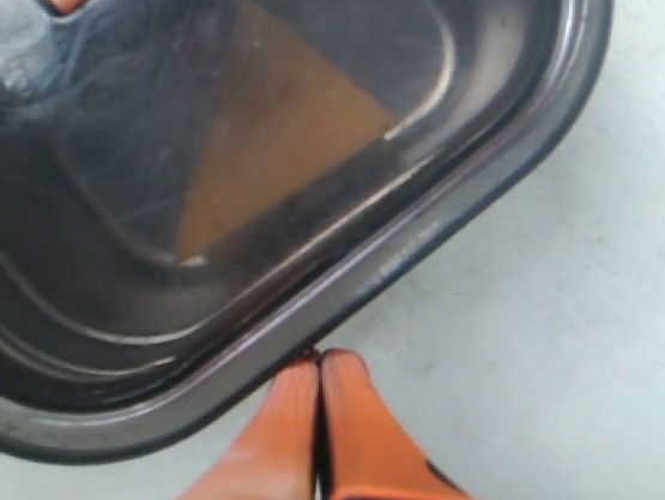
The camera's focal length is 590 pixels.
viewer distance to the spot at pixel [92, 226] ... 18.0 centimetres.
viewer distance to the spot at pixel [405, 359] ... 19.4 centimetres.
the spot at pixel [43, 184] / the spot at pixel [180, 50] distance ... 5.7 centimetres.
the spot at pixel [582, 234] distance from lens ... 19.1 centimetres.
